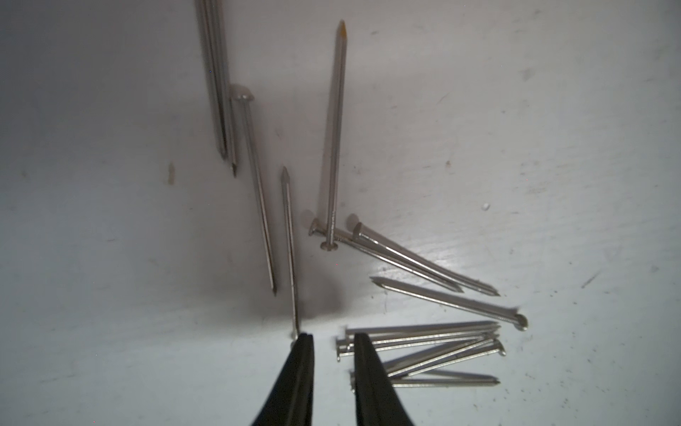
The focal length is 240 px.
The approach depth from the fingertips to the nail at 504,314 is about 1.8 centimetres.
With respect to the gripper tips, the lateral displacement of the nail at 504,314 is 8.0 centimetres to the right.
